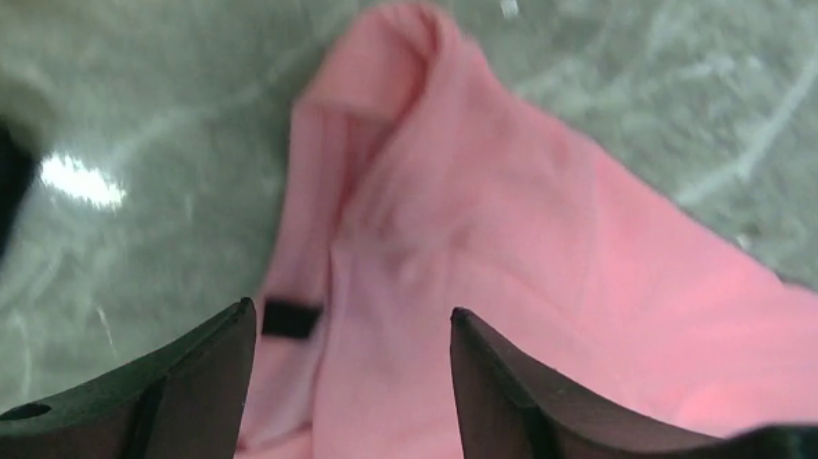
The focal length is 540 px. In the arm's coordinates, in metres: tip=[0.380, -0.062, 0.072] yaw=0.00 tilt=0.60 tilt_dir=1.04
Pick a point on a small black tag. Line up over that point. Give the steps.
Small black tag: at (287, 320)
Where the gripper would land: (308, 248)
Error right in the picture ≈ -0.011 m
Error up in the picture ≈ -0.025 m
Picture right, in the arm's axes = (cos(yaw), sin(yaw)) = (cos(0.00), sin(0.00)) = (1.000, 0.000)
Picture up, in the arm's axes = (-sin(yaw), cos(yaw)) = (0.000, 1.000)
Move = error right × picture right + error up × picture up = -0.011 × (1.000, 0.000) + (-0.025) × (0.000, 1.000) = (-0.011, -0.025) m
New position = tip + move = (0.380, -0.062) + (-0.011, -0.025) = (0.369, -0.087) m
Length of the move = √((-0.011)² + (-0.025)²) = 0.027 m
Lined up before moving (within 0.02 m)? 0.027 ≥ 0.02, so no
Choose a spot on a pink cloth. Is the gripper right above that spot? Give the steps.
Pink cloth: at (438, 195)
Where the gripper would land: (308, 248)
Error right in the picture ≈ 0.050 m
Error up in the picture ≈ 0.016 m
Picture right, in the arm's axes = (cos(yaw), sin(yaw)) = (cos(0.00), sin(0.00)) = (1.000, 0.000)
Picture up, in the arm's axes = (-sin(yaw), cos(yaw)) = (0.000, 1.000)
Move = error right × picture right + error up × picture up = 0.050 × (1.000, 0.000) + 0.016 × (0.000, 1.000) = (0.050, 0.016) m
New position = tip + move = (0.380, -0.062) + (0.050, 0.016) = (0.430, -0.046) m
Length of the move = √(0.050² + 0.016²) = 0.052 m
Lined up (within 0.02 m)? 0.052 ≥ 0.02, so no
